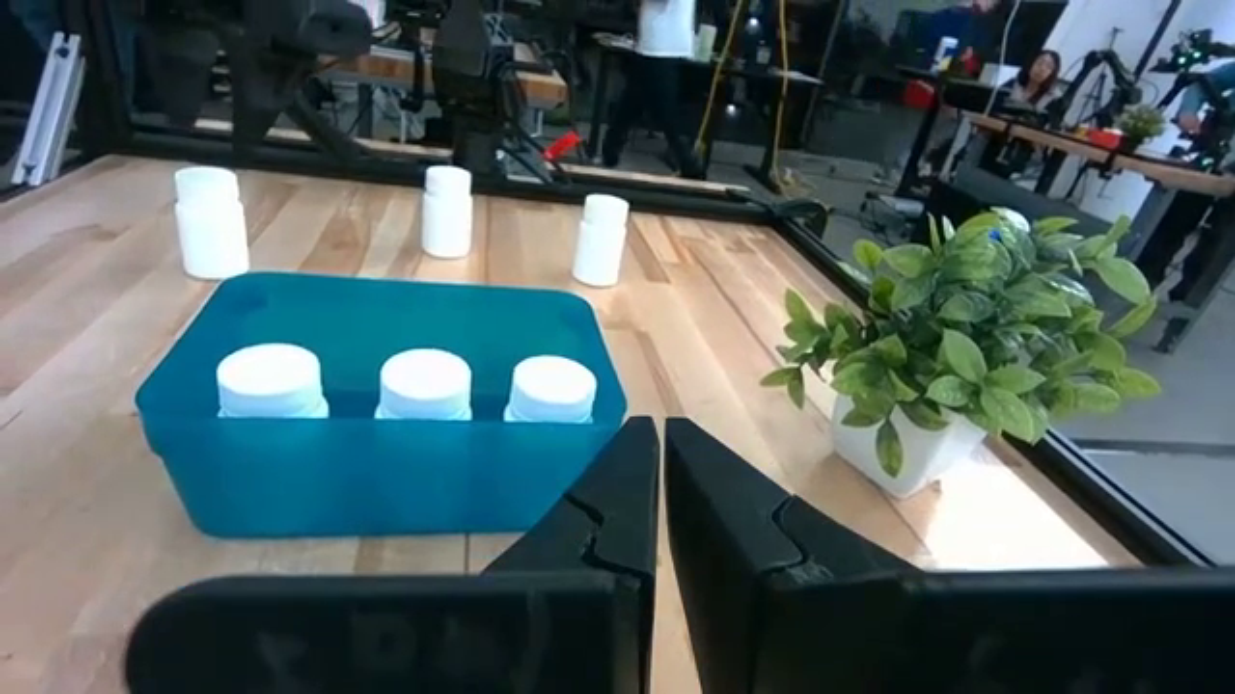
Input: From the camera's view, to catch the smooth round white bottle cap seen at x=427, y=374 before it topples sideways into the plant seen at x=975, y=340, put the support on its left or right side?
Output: right
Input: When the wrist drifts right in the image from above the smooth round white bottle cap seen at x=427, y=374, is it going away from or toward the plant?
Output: toward
